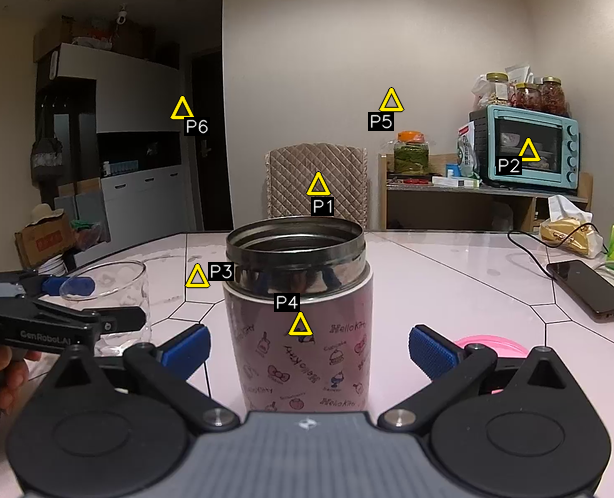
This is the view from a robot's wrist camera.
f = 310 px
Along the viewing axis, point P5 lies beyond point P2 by 29 cm.
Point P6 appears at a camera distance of 270 cm.
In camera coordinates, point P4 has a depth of 14 cm.
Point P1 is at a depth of 123 cm.
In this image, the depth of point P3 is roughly 45 cm.
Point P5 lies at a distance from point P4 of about 131 cm.
